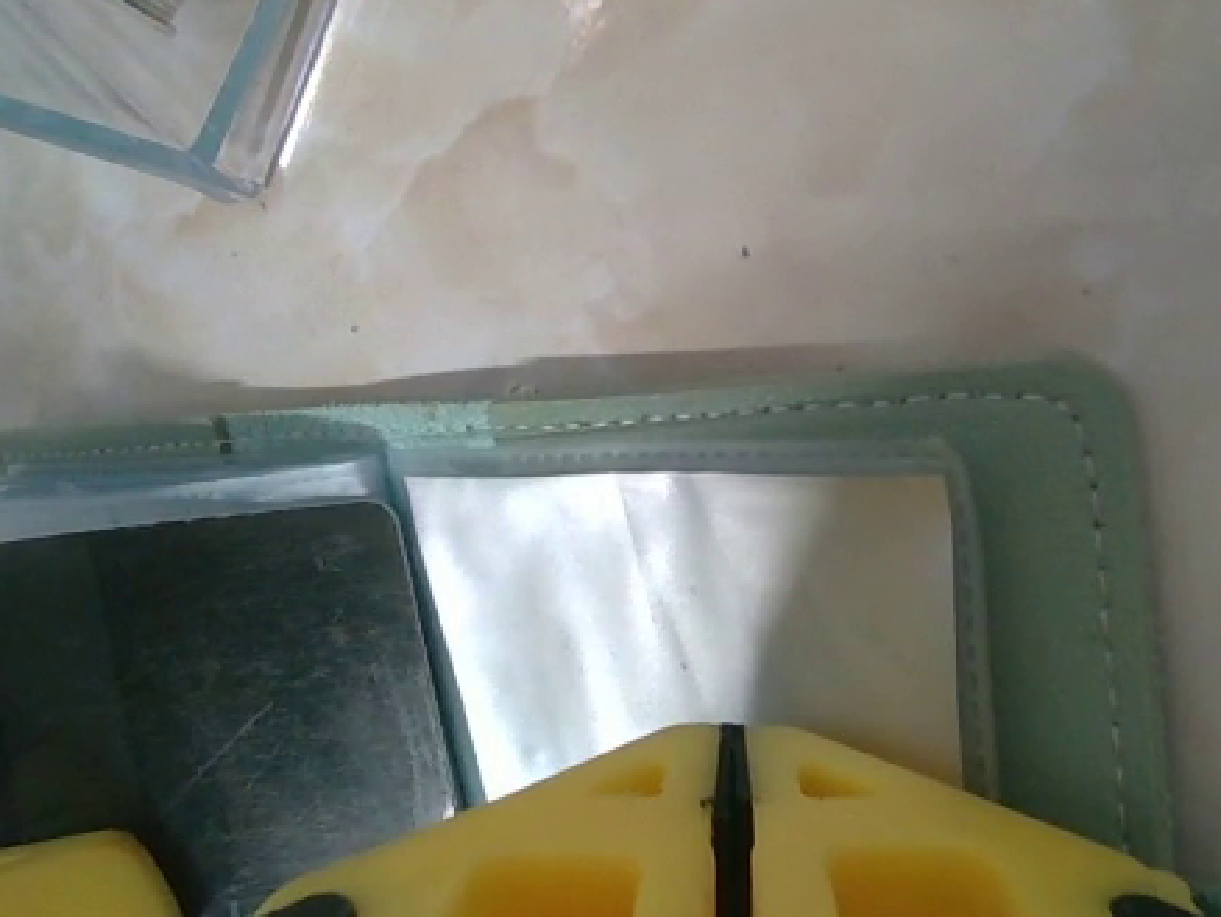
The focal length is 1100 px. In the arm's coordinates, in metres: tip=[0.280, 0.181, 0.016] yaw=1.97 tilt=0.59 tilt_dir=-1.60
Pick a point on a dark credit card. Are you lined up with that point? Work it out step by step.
Dark credit card: at (177, 689)
Going straight down, the gripper lands at: (789, 733)
Gap right in the image ≈ -0.065 m
Gap up in the image ≈ -0.005 m, after correcting for the viewing angle (in raw pixels, the point is above the landing spot)
Image right, in the arm's axes = (cos(yaw), sin(yaw)) = (cos(1.97), sin(1.97)) = (-0.389, 0.921)
Image up, in the arm's axes = (-sin(yaw), cos(yaw)) = (-0.921, -0.389)
Move = gap right × image right + gap up × image up = -0.065 × (-0.389, 0.921) + (-0.005) × (-0.921, -0.389) = (0.030, -0.058) m
Goal = tip + move = (0.280, 0.181) + (0.030, -0.058) = (0.310, 0.123) m
Length of the move = √(0.030² + (-0.058)²) = 0.065 m
Lined up (within 0.02 m)? 0.065 ≥ 0.02, so no
